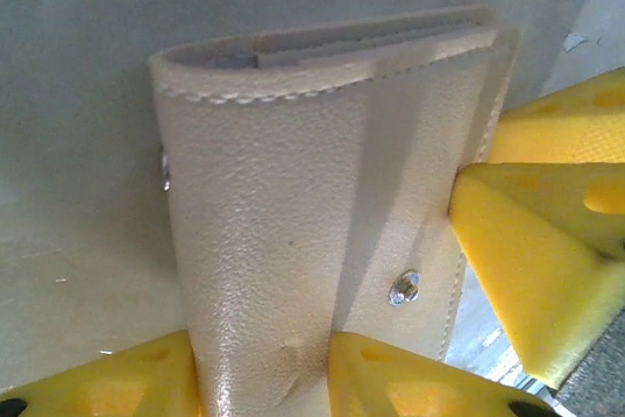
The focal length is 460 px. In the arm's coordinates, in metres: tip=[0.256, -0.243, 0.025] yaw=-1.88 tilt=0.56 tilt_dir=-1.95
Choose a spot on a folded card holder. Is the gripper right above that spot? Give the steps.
Folded card holder: pixel (293, 231)
Where the gripper would land: (266, 353)
Offset right in the image ≈ -0.001 m
Offset up in the image ≈ 0.034 m
Image right, in the arm's axes = (cos(yaw), sin(yaw)) = (cos(-1.88), sin(-1.88)) = (-0.304, -0.953)
Image up, in the arm's axes = (-sin(yaw), cos(yaw)) = (0.953, -0.304)
Move = offset right × image right + offset up × image up = -0.001 × (-0.304, -0.953) + 0.034 × (0.953, -0.304) = (0.033, -0.009) m
Goal = tip + move = (0.256, -0.243) + (0.033, -0.009) = (0.289, -0.252) m
Length of the move = √(0.033² + (-0.009)²) = 0.034 m
Lined up (within 0.02 m)? 0.034 ≥ 0.02, so no
